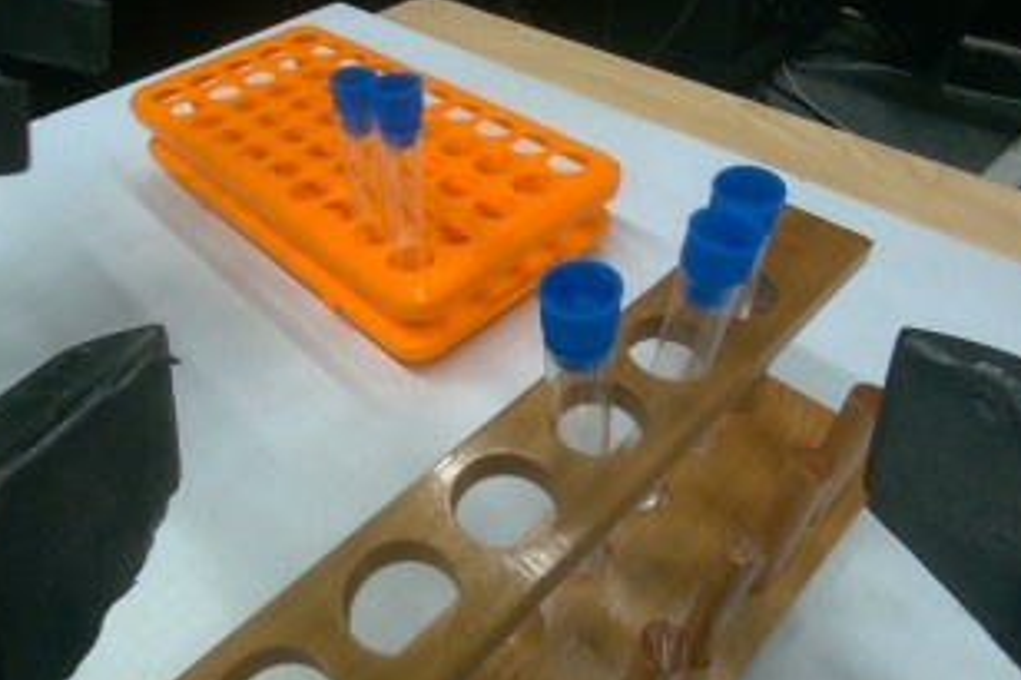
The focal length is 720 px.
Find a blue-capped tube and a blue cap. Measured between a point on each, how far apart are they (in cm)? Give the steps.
Blue-capped tube: pixel (724, 233), depth ~ 15.8 cm
Blue cap: pixel (581, 286), depth ~ 14.1 cm
Offset in the image plane ~ 3.7 cm
Depth offset = 15.8 - 14.1 = 1.7 cm
Total distance = sqrt(offset in the image plane**2 + depth offset**2) = sqrt(3.7**2 + 1.7**2) = 4.1 cm
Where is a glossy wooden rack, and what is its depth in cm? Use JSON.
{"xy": [664, 562], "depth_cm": 21.2}
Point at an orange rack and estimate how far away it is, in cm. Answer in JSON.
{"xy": [233, 114], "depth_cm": 36.5}
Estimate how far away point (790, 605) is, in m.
0.215
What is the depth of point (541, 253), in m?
0.308
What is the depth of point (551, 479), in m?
0.155
